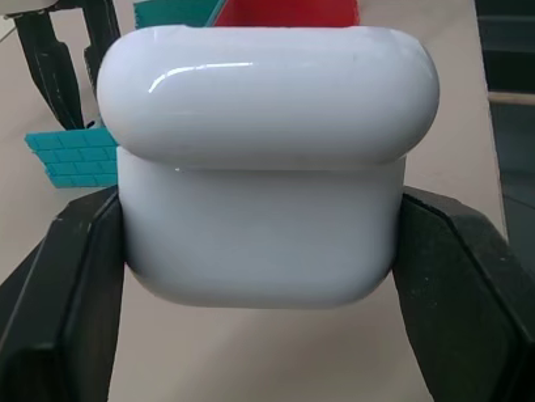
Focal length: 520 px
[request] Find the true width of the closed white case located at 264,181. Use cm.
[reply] My estimate is 4.8 cm.
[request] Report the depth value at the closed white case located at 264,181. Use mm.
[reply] Somewhere near 84 mm.
